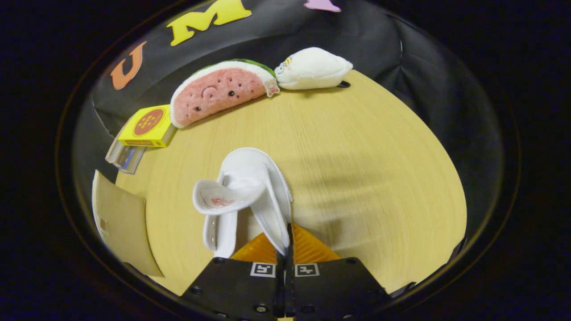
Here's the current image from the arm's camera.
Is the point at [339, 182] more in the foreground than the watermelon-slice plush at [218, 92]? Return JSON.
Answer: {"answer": true}
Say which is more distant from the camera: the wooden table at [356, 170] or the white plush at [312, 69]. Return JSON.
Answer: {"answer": "white plush"}
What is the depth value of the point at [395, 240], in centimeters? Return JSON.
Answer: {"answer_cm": 11.1}
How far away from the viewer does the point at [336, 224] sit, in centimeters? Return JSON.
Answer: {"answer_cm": 14.6}
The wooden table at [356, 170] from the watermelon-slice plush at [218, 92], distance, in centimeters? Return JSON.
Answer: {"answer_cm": 32.6}
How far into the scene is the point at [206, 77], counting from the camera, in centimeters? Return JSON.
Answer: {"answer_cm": 22.3}
